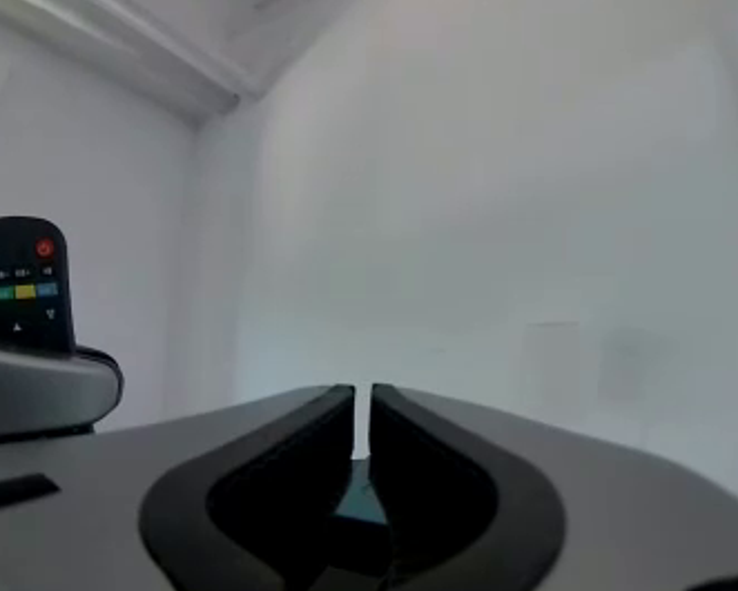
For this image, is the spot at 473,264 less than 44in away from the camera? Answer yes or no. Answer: Yes.
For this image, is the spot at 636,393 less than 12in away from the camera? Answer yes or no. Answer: No.
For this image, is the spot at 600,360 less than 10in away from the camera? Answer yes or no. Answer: No.
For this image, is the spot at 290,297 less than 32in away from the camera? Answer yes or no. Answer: No.
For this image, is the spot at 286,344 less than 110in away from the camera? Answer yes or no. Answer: Yes.
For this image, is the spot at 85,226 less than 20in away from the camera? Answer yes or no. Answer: No.
